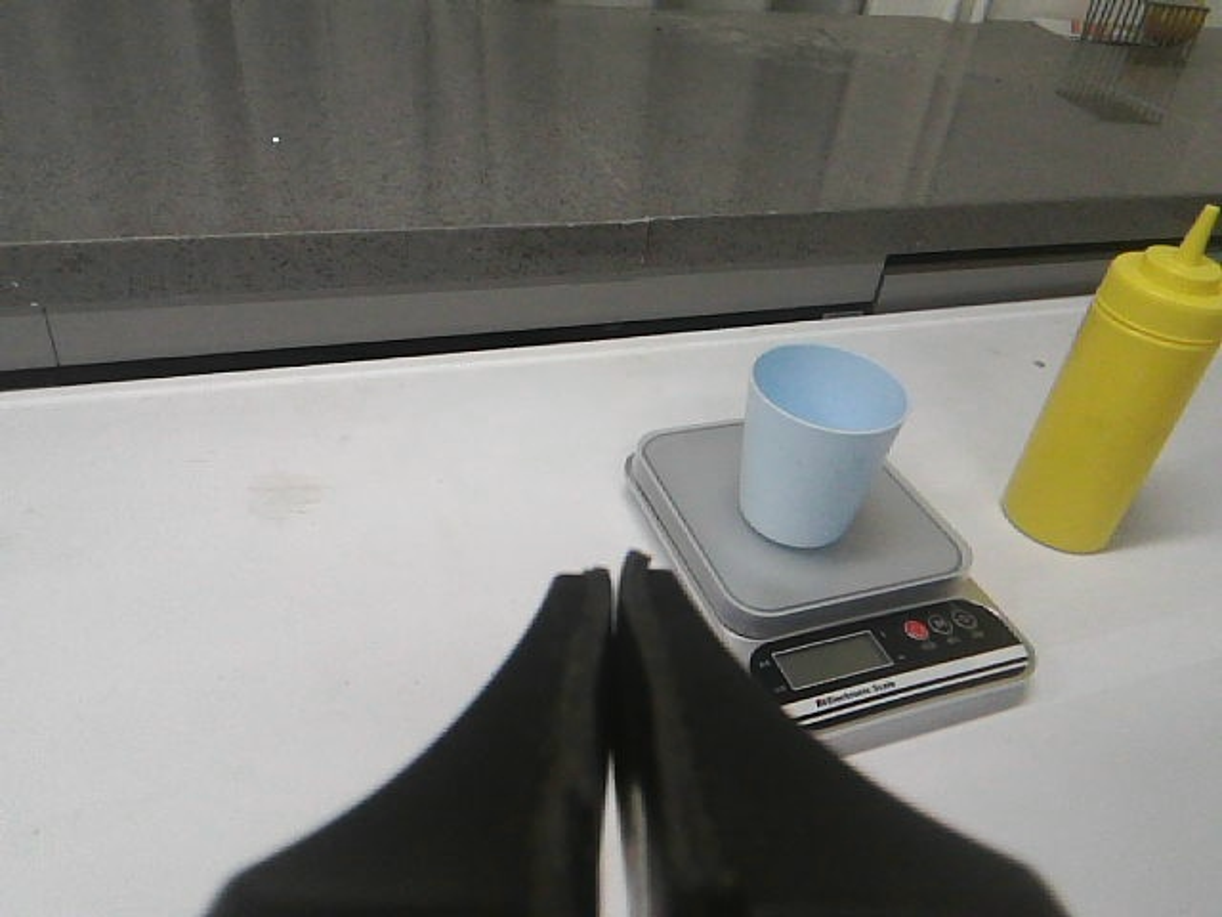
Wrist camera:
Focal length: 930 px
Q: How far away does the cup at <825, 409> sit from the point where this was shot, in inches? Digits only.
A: 18.8
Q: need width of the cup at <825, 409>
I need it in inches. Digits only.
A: 2.6
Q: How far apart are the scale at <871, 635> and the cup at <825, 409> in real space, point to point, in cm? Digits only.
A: 11.2
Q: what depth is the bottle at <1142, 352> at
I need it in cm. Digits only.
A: 46.4
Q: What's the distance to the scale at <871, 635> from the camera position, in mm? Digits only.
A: 449
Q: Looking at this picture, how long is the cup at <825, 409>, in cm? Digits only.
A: 10.1
